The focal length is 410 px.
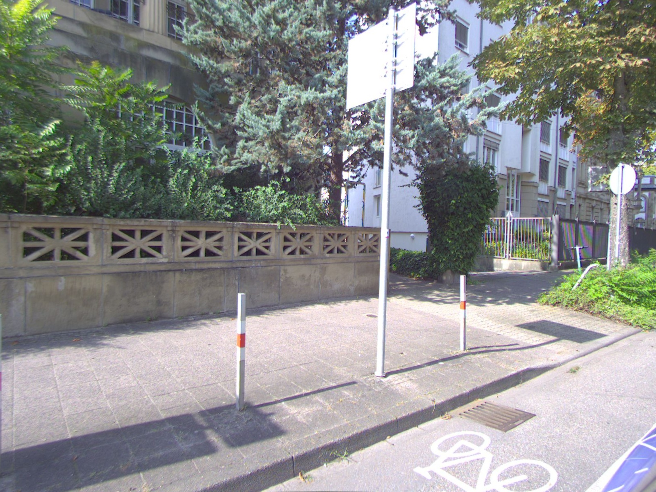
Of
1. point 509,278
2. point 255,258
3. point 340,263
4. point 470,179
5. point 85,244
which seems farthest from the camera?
point 509,278

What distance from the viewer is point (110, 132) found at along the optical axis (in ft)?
19.1

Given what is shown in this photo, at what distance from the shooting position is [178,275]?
5894 millimetres

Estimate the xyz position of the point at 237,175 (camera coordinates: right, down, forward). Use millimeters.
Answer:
(-2053, -1529, 9182)

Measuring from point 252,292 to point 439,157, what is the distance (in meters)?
4.44

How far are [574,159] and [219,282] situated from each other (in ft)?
116

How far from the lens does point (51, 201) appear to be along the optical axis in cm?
489

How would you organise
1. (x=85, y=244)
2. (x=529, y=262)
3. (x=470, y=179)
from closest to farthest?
(x=85, y=244)
(x=470, y=179)
(x=529, y=262)

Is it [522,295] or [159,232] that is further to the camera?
[522,295]

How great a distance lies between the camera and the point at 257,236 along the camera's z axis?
284 inches

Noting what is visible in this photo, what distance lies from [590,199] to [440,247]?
32.8m

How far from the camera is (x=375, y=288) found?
8.77 metres

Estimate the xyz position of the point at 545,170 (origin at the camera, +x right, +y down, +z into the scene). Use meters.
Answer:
(16.14, -5.39, 30.17)

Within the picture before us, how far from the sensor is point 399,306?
7.56m

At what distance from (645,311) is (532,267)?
965 centimetres

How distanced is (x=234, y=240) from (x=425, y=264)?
22.7 feet

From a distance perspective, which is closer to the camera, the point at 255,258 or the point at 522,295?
the point at 255,258

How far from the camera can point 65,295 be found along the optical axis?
4.99m

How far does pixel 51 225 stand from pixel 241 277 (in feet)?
8.78

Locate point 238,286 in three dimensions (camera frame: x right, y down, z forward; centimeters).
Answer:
(-144, 62, 655)

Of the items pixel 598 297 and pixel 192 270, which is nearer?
pixel 192 270

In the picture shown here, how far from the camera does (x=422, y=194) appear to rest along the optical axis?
445 inches

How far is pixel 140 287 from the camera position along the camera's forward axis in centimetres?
552
